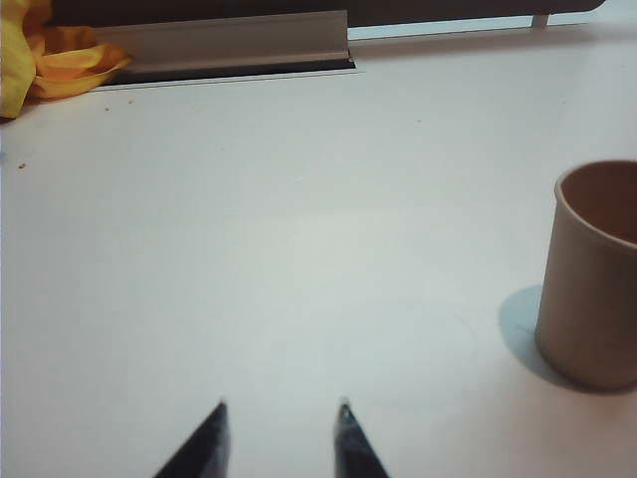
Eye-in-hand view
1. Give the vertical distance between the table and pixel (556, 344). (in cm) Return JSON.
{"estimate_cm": 1.7}
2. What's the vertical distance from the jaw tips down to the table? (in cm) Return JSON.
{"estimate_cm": 11.6}
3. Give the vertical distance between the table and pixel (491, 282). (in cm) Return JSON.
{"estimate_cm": 0.0}
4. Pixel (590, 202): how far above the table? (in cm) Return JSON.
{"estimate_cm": 7.6}
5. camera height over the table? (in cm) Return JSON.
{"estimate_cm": 20.4}
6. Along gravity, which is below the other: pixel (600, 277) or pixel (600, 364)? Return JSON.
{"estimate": "pixel (600, 364)"}
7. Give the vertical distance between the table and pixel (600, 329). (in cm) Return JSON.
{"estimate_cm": 4.4}
